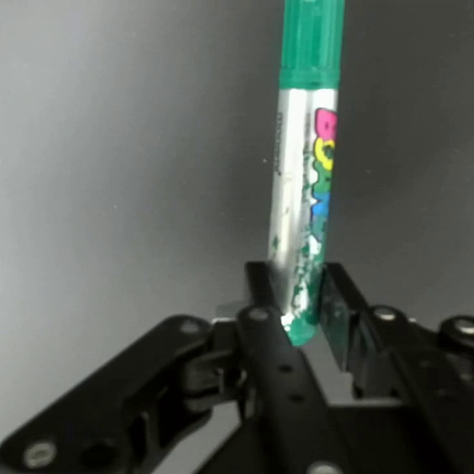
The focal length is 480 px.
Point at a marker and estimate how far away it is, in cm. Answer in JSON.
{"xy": [302, 124], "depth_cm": 14.8}
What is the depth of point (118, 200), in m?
0.218
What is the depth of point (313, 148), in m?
0.149
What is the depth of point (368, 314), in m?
0.129
